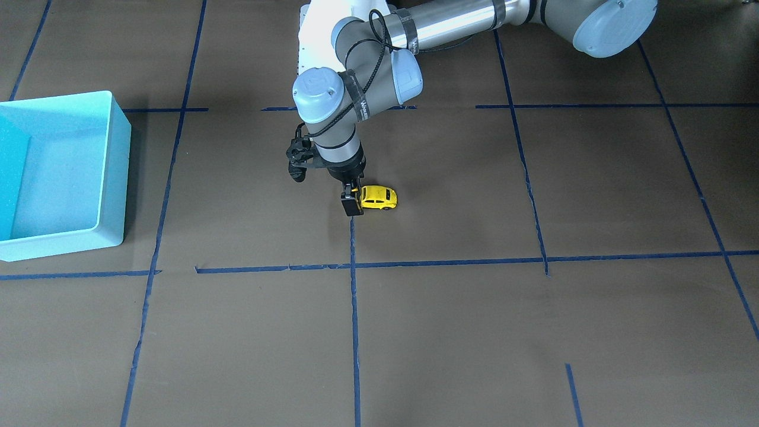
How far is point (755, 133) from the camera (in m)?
1.018
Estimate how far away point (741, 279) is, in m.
0.855
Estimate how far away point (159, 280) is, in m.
0.807
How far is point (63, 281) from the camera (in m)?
0.794
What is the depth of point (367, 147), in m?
0.953
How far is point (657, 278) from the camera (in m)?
0.851
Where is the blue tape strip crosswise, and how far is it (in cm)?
(686, 257), 87.5 cm
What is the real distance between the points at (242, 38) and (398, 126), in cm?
48.6
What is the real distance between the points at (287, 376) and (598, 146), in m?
0.863
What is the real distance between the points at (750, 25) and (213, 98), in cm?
151.2
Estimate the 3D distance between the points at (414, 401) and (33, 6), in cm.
135.8
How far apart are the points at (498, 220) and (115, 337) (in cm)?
78.6
